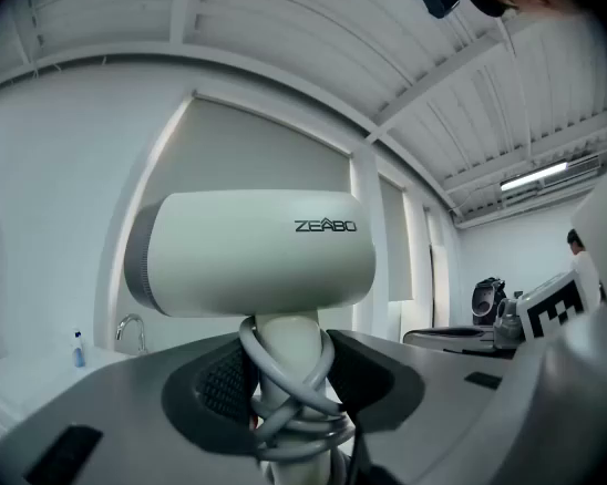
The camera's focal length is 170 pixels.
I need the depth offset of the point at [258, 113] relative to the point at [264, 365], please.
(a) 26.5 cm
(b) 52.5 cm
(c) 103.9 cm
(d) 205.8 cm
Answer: c
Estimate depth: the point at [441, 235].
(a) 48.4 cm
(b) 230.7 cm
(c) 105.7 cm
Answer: b
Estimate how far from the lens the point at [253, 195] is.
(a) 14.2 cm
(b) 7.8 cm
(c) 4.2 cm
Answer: b
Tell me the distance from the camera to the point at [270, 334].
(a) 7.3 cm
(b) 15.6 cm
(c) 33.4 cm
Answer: a
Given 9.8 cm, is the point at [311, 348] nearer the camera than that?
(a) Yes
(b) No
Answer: a
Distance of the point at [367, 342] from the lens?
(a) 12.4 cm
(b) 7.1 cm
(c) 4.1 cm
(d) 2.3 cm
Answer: b
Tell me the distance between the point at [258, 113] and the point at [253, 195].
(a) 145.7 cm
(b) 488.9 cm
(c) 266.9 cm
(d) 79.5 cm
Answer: a
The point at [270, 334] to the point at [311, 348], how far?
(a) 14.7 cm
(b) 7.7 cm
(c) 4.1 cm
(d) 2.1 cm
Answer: d
